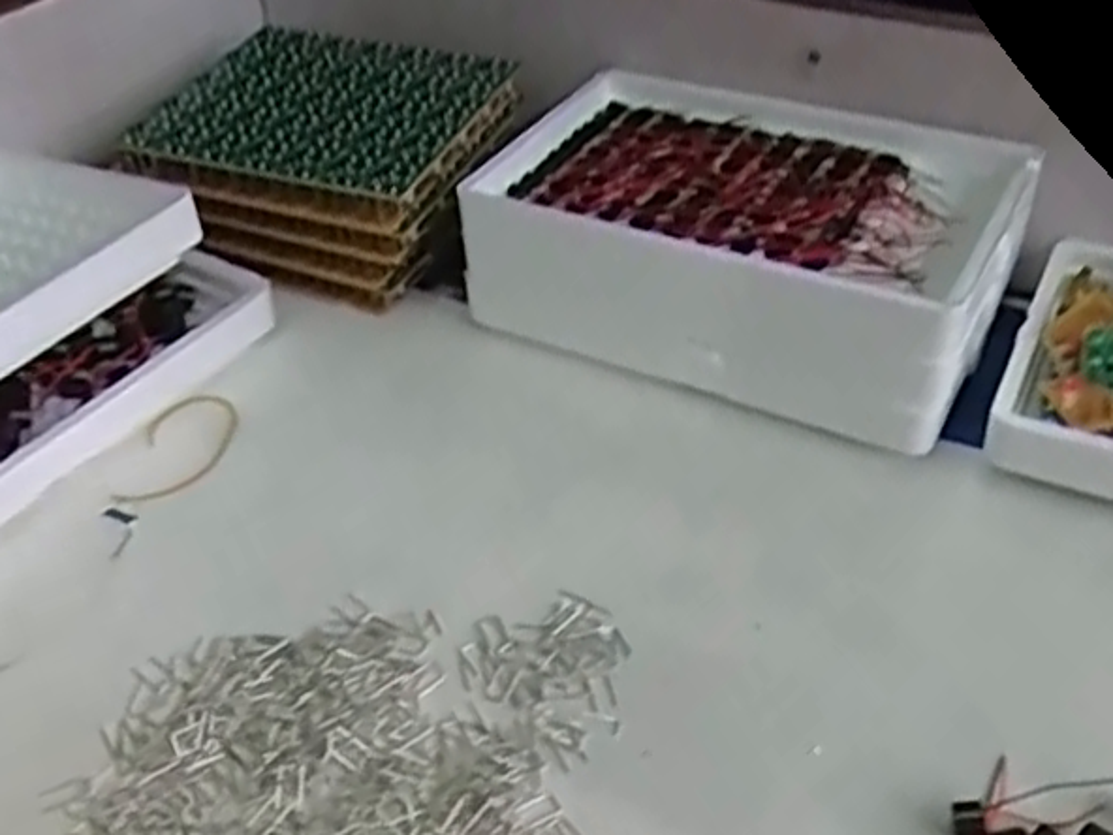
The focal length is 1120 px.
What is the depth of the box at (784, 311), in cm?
55.1
